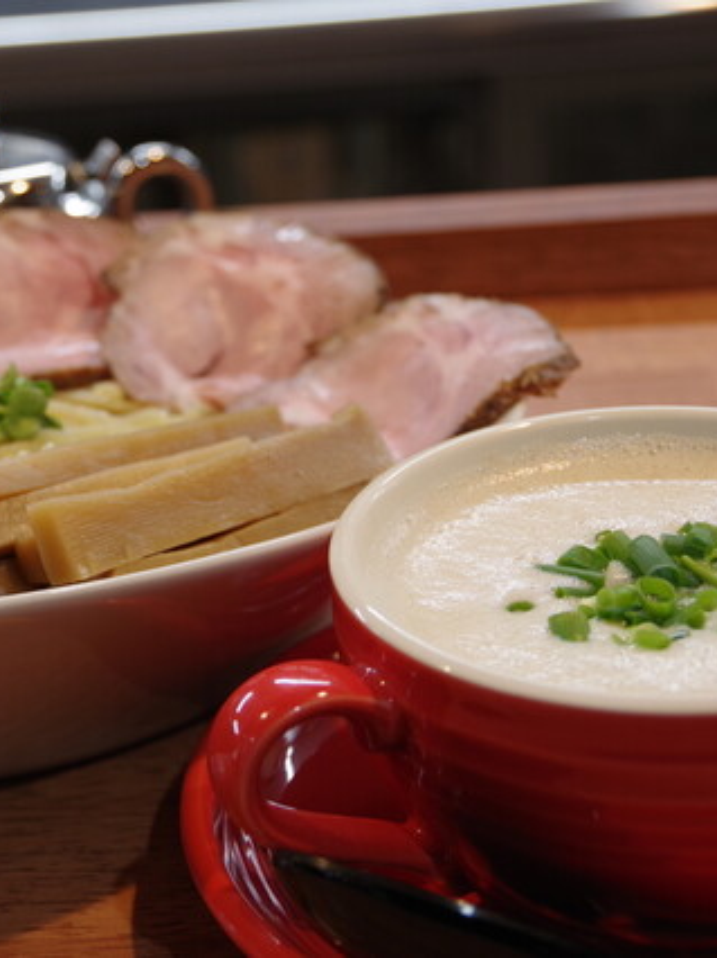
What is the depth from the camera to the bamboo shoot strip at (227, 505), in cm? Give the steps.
Opposite edges: (35, 549), (386, 448)
True size parallel to the image plane ≈ 7.9 cm
Size in pixels = sqrt((386 - 35)^2 + (549 - 448)^2) = 365 px
Focal length ≈ 1750 px
Distance = focal length * true size / size in pixels = 1750 * 7.9 / 365 = 37.9 cm
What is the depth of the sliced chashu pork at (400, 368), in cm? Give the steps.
Opposite edges: (290, 425), (522, 305)
True size parallel to the image plane ≈ 7.0 cm
Size in pixels = sqrt((522 - 290)^2 + (425 - 305)^2) = 261 px
Distance = focal length * true size / size in pixels = 1750 * 7.0 / 261 = 46.9 cm
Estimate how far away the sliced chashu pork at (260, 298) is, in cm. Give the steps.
Opposite edges: (110, 307), (378, 307)
True size parallel to the image plane ≈ 7.9 cm
Size in pixels = 378 - 110 = 268 px
Distance = focal length * true size / size in pixels = 1750 * 7.9 / 268 = 51.6 cm
